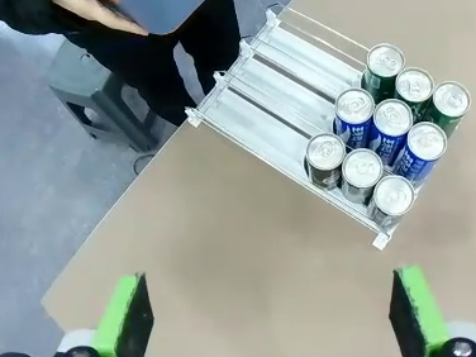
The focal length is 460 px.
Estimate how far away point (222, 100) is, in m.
0.764
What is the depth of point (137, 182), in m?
0.736
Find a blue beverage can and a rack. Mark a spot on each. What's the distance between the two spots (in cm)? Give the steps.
Blue beverage can: at (391, 114), depth ≈ 56.9 cm
Rack: at (271, 103), depth ≈ 74.9 cm
Difference across the image ≈ 15.6 cm
Depth difference = 74.9 - 56.9 = 18.0 cm
Straight-line distance = sqrt(difference across the image^2 + depth difference^2) = sqrt(15.6^2 + 18.0^2) = 23.8 cm
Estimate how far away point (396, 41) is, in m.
0.764
